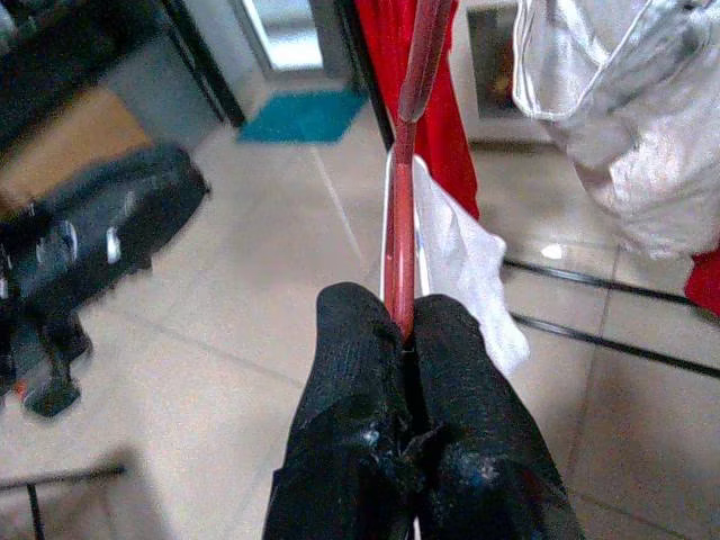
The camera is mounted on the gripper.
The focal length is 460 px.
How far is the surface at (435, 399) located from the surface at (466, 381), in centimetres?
0.5 cm
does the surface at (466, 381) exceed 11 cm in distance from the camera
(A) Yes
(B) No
(B)
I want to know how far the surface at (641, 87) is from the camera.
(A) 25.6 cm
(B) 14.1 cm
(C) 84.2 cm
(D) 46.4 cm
(D)
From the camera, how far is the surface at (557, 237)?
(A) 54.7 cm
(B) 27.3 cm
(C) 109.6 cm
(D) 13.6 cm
(C)
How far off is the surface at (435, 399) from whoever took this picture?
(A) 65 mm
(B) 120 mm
(A)
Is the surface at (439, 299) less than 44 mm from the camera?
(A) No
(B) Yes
(A)
